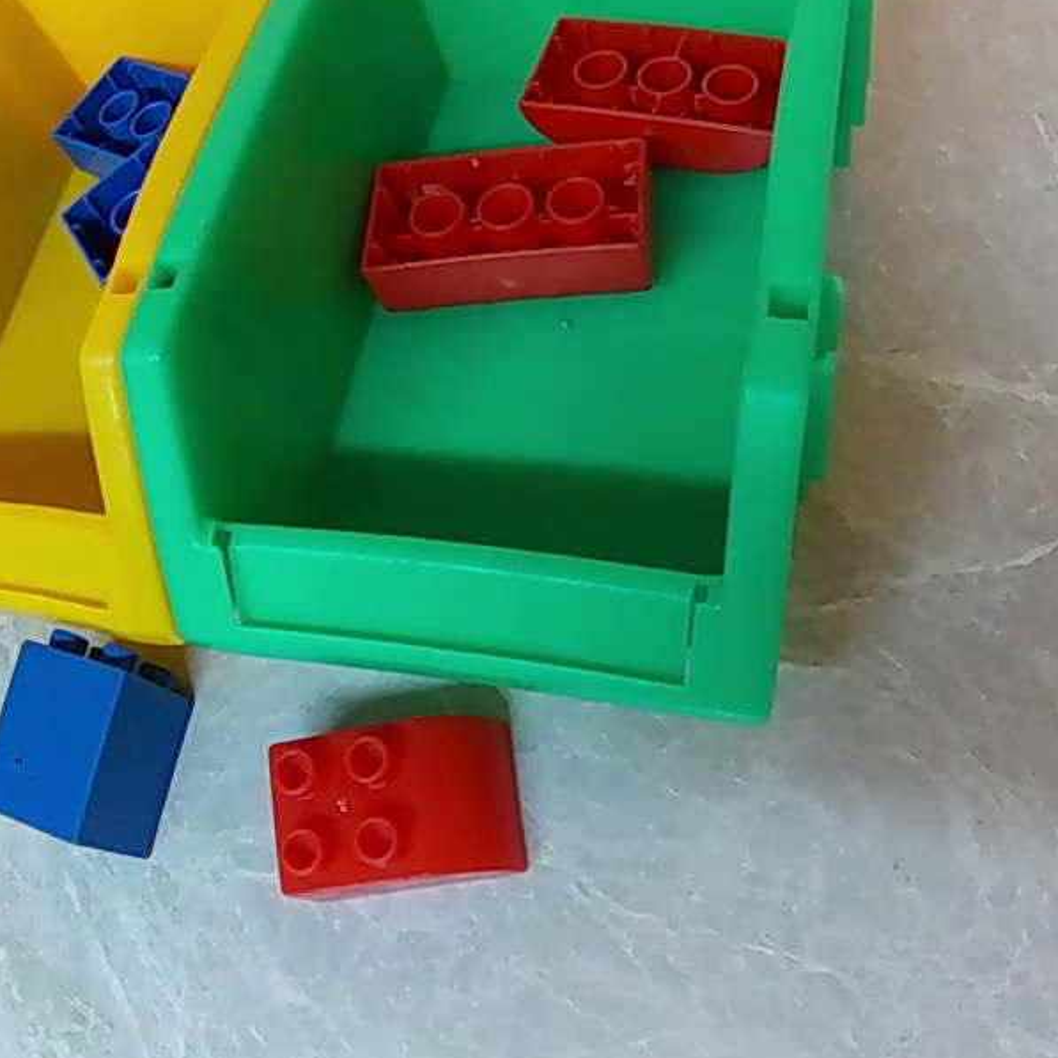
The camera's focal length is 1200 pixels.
If a robot asked for the rightmost of the blue brick seen at x=87, y=745 and the red lego seen at x=410, y=801 picked the blue brick seen at x=87, y=745, did it make a mistake?
=> yes
The red lego seen at x=410, y=801 is bigger than the green bin seen at x=529, y=491 in real life: false or true?
=> false
If someone assumed the green bin seen at x=529, y=491 was exactly as large as the red lego seen at x=410, y=801, would they overestimate or underestimate the size of the green bin seen at x=529, y=491?
=> underestimate
If I put my fingers on the left side of the blue brick seen at x=87, y=745, from the camera's view, are they between the blue brick seen at x=87, y=745 and the red lego seen at x=410, y=801?
=> no
